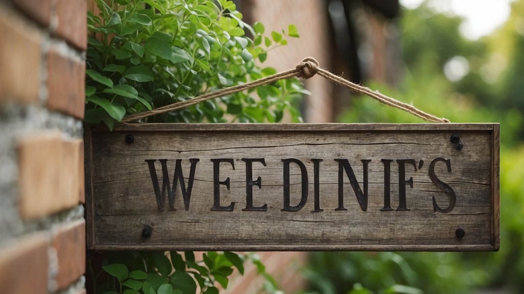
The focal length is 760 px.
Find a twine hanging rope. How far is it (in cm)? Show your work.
Pixel: (291, 73)
Edge pixels: (122, 120), (446, 120)
Size in the image = 446 − 122 = 324 px
Physical size ≈ 36.8 cm
Depth = focal length × physical size / size in the image = 760 × 36.8 / 324 = 86.3 cm
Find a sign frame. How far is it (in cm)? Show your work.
Pixel: (264, 132)
Edge pixels: (87, 187), (499, 182)
Size in the image = √((499 − 87)² + (187 − 182)²) = 412 px
Physical size ≈ 44.1 cm
Depth = focal length × physical size / size in the image = 760 × 44.1 / 412 = 81.3 cm
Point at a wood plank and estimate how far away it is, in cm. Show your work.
Pixel: (268, 199)
Edge pixels: (88, 188), (497, 188)
Size in the image = 497 − 88 = 409 px
Physical size ≈ 44.1 cm
Depth = focal length × physical size / size in the image = 760 × 44.1 / 409 = 81.9 cm
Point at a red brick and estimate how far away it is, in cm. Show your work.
Pixel: (49, 174)
Edge pixels: (43, 215), (54, 130)
Size in the image = √((54 − 43)² + (215 − 130)²) = 86 px
Physical size ≈ 7.3 cm
Depth = focal length × physical size / size in the image = 760 × 7.3 / 86 = 64.5 cm
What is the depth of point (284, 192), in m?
0.816
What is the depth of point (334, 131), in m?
0.815
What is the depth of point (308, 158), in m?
0.818
